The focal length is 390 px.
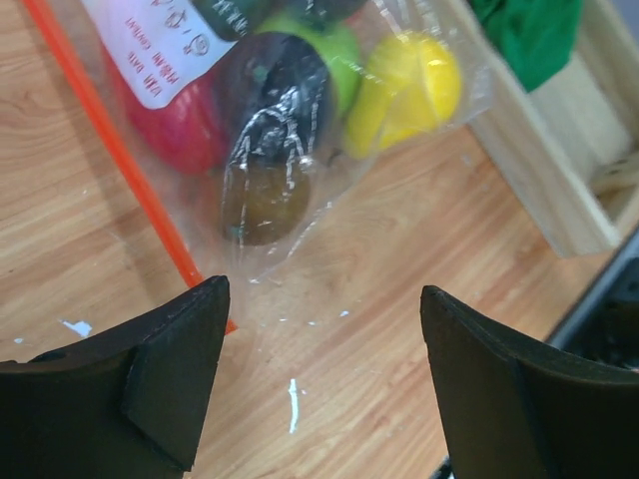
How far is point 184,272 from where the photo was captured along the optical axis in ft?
0.66

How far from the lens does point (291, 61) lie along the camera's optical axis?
0.19 metres

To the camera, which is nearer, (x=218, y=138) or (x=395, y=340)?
(x=218, y=138)

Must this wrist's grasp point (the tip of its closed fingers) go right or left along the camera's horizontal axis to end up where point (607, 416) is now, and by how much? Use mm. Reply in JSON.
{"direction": "right", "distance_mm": 39}

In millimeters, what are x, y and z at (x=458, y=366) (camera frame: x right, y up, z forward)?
(37, -34, 108)

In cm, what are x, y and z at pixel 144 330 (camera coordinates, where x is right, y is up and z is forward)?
(-4.3, -2.1, 9.2)

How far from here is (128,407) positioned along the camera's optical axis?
0.08m

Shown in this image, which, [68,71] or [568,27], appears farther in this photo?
[568,27]

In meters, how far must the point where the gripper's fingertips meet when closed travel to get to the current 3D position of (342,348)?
0.14

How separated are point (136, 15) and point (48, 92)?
8.2cm

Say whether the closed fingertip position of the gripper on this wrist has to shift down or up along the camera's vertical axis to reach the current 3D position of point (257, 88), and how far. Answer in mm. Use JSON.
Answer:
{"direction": "up", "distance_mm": 93}

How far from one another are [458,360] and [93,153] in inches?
9.51

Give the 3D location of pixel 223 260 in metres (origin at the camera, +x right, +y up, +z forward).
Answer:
(-0.068, -0.012, 0.258)

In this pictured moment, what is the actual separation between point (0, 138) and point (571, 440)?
29.3 cm

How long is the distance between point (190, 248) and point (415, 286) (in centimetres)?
17.5

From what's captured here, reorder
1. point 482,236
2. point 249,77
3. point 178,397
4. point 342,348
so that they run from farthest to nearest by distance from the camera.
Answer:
point 482,236, point 342,348, point 249,77, point 178,397

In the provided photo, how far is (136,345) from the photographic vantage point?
83 mm

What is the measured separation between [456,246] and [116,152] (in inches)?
10.54

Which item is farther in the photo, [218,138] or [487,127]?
[487,127]

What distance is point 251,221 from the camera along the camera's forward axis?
0.685 feet

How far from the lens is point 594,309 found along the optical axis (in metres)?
0.39

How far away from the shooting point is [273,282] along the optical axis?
269 mm

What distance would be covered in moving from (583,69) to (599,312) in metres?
0.29

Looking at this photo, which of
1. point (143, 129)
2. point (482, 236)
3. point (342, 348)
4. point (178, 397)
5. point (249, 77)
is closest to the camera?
point (178, 397)

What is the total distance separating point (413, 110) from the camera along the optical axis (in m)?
0.25

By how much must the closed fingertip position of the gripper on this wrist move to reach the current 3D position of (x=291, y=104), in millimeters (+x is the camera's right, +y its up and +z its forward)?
(-16, 84, 36)

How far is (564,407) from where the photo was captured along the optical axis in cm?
6.0
